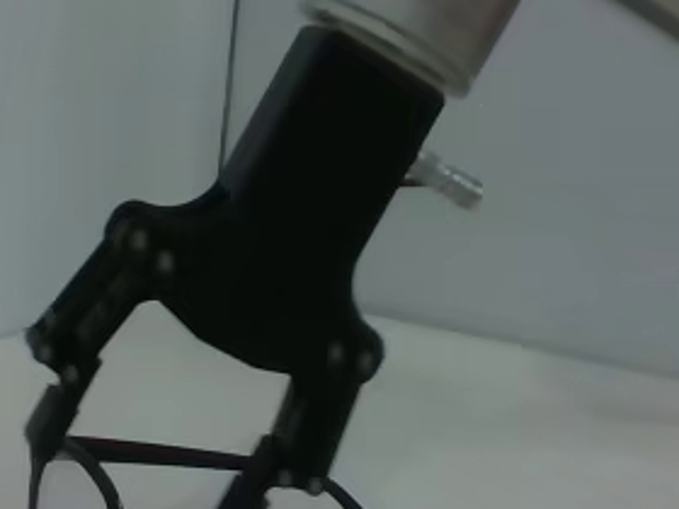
camera range to the spot at (641, 197) (cm):
88
d(the spot at (641, 197), the spot at (221, 405)) (cm):
30
depth diff the spot at (551, 124) - the spot at (663, 447) (cm):
14
